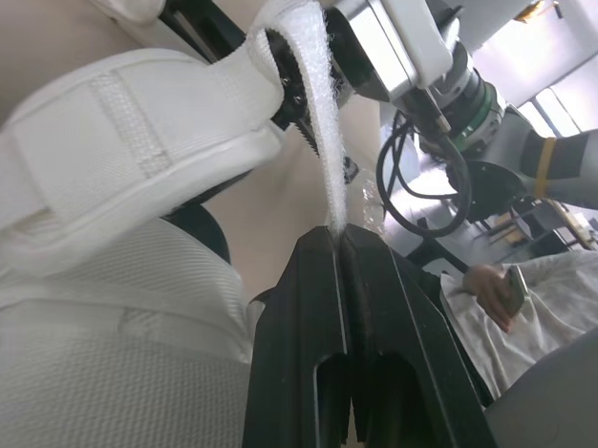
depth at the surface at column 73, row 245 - 77 millimeters
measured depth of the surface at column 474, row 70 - 262 millimeters
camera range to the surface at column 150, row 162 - 79 millimeters
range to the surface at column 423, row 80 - 131 millimeters
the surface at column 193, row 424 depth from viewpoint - 73 millimeters
